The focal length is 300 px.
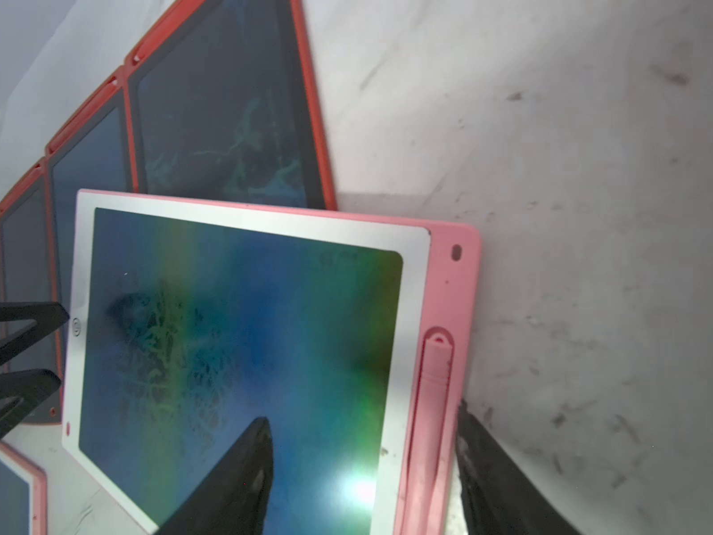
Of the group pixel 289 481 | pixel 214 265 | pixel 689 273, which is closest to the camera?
pixel 689 273

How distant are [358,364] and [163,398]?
12.8 centimetres

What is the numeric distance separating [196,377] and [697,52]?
0.211m

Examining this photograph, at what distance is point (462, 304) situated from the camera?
0.295 ft

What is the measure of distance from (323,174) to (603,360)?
0.373ft

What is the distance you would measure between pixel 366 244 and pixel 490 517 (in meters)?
0.077

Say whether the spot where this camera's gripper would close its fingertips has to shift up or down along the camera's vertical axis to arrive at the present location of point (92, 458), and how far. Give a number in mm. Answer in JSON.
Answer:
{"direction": "down", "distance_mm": 70}

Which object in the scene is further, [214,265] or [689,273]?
[214,265]

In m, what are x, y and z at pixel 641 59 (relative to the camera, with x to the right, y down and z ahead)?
(0.079, -0.054, 0.081)

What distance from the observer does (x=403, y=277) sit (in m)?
0.097

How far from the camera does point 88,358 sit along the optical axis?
0.209 m

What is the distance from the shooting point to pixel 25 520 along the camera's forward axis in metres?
0.295

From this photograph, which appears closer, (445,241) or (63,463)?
(445,241)

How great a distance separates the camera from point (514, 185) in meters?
0.096

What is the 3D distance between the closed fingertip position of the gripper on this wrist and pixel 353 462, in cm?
1.9

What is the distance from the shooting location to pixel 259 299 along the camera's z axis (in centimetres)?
12.9

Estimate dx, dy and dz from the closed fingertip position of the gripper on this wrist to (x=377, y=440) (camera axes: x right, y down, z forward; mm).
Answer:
(5, 5, 6)

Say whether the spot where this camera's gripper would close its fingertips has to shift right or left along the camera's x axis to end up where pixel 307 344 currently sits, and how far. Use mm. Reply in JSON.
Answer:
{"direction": "left", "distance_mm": 20}

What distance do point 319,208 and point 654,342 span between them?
11.6cm

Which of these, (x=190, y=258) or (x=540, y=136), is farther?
(x=190, y=258)

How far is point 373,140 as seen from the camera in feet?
0.395

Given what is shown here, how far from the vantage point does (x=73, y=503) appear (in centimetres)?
25.4

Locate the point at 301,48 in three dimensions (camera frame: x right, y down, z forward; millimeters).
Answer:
(-24, -92, 133)

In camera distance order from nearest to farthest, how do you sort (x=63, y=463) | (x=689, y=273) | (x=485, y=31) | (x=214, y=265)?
(x=689, y=273), (x=485, y=31), (x=214, y=265), (x=63, y=463)

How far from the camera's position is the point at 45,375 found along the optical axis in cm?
18.3

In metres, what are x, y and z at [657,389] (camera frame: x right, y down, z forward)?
(0.081, 0.031, 0.080)

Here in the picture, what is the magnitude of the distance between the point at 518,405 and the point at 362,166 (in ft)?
0.321
